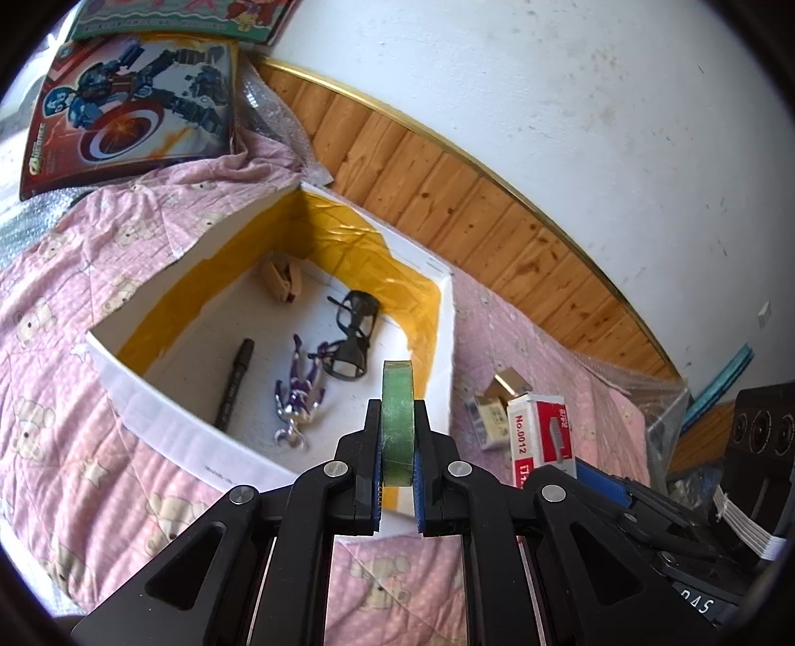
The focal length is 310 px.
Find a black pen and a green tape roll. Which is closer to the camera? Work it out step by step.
Black pen: at (244, 355), depth ≈ 26.9 cm
Green tape roll: at (398, 375), depth ≈ 10.5 cm
Comparison: 10.5 < 26.9
Answer: green tape roll
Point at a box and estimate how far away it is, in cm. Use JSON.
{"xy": [536, 418], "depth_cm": 12.5}
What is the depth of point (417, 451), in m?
0.090
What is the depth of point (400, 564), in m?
0.219
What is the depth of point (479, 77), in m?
0.443
